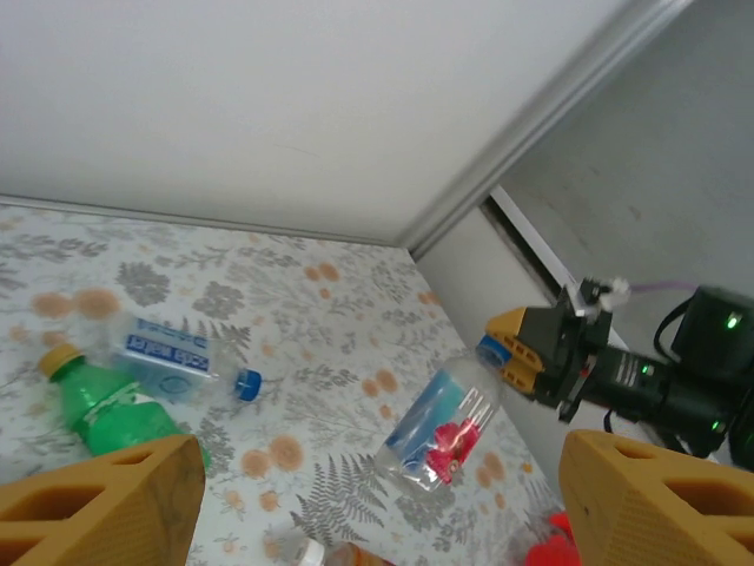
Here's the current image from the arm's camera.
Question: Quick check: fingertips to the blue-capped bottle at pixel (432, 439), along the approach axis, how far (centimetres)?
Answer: 21.0 cm

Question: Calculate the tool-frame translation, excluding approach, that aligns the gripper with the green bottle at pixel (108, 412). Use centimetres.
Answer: left by 21.2 cm / down by 17.5 cm

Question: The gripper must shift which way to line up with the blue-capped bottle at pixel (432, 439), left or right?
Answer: right

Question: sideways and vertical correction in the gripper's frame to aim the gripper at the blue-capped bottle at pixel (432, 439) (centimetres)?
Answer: right by 4.4 cm / down by 19.8 cm

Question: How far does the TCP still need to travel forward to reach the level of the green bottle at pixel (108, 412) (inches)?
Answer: 8.4 in

